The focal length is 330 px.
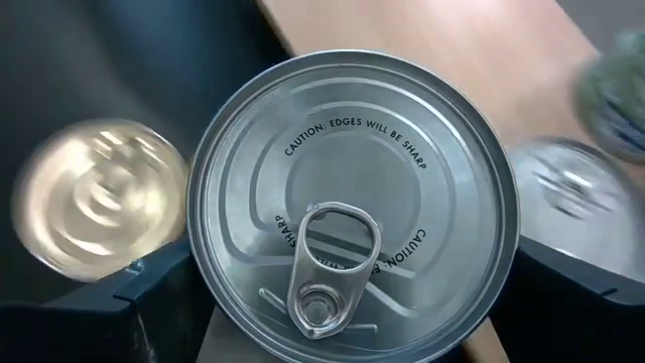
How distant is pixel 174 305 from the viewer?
0.072 m

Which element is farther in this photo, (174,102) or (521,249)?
(174,102)

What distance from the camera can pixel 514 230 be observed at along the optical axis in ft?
0.250

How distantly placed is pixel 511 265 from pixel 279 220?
0.057 m

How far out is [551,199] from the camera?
0.527 feet

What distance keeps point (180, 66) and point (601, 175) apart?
27.7cm

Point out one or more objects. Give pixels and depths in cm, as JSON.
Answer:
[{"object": "silver-lidded tin", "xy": [351, 206], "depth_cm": 8.1}]

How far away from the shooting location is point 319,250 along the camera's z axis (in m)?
0.080

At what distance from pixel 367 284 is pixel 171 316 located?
4.4cm

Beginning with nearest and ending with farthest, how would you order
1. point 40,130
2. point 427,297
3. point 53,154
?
point 427,297
point 53,154
point 40,130

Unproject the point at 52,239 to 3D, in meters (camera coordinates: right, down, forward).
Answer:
(-0.137, 0.029, 0.165)

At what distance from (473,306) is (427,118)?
46mm

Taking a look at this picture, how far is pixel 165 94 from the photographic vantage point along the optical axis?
0.788 ft

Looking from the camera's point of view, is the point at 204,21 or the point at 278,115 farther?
the point at 204,21

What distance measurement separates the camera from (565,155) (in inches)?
6.61

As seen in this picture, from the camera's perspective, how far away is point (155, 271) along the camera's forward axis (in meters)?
0.068

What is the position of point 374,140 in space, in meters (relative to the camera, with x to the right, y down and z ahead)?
(0.014, -0.011, 0.084)

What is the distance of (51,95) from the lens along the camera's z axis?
0.762 feet
